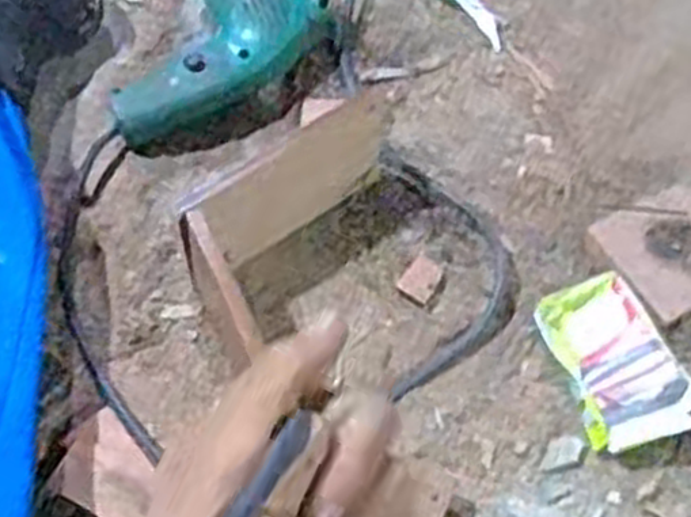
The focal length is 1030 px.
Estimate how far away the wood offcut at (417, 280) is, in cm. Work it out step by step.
Edges: (434, 260), (406, 299)
Physical size ≈ 3.0 cm
Size in the image = √((434 − 406)² + (299 − 260)²) = 48 px
Distance from the camera = focal length × physical size ÷ size in the image = 1030 × 3.0 ÷ 48 = 64.4 cm
